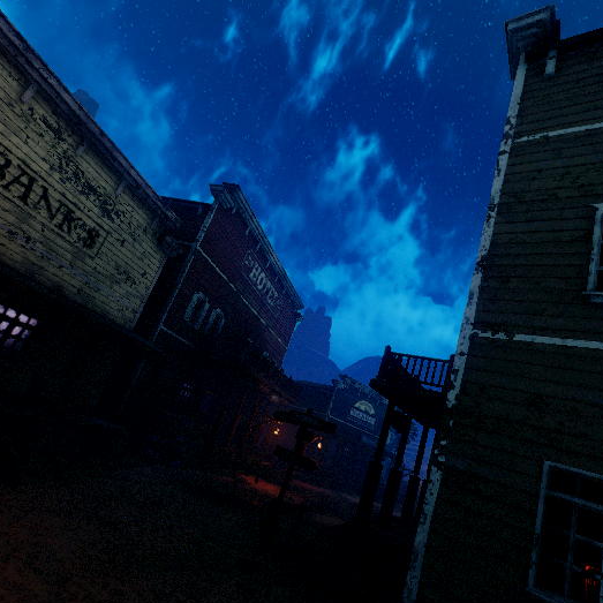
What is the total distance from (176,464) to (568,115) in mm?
15451

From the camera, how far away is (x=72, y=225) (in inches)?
441

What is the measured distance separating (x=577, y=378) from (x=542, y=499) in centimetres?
164

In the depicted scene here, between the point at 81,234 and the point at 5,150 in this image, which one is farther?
the point at 81,234

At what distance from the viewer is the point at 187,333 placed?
1773 cm

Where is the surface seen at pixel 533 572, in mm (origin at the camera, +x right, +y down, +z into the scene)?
(2714, 3184, 4116)

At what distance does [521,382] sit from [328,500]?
55.7 feet

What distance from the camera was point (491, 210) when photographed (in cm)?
670

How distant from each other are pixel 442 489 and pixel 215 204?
15843 mm

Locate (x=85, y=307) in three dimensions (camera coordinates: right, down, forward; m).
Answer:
(-6.88, 0.22, 11.84)

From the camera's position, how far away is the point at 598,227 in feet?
18.3

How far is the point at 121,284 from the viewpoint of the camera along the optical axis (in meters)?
13.3

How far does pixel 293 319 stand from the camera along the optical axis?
102 feet

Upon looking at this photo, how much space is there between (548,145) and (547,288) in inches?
115

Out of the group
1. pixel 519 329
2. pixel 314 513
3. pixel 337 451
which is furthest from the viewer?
pixel 337 451

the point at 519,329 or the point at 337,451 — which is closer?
the point at 519,329

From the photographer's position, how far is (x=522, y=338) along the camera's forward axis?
5.42m

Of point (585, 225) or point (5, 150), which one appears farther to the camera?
point (5, 150)

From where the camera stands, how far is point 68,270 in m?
11.3

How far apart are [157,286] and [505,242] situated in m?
14.3

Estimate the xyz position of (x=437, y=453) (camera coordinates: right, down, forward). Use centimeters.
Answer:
(199, 224, 526)

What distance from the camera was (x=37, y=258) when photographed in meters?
10.4

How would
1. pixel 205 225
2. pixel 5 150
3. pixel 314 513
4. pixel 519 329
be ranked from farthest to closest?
1. pixel 205 225
2. pixel 314 513
3. pixel 5 150
4. pixel 519 329
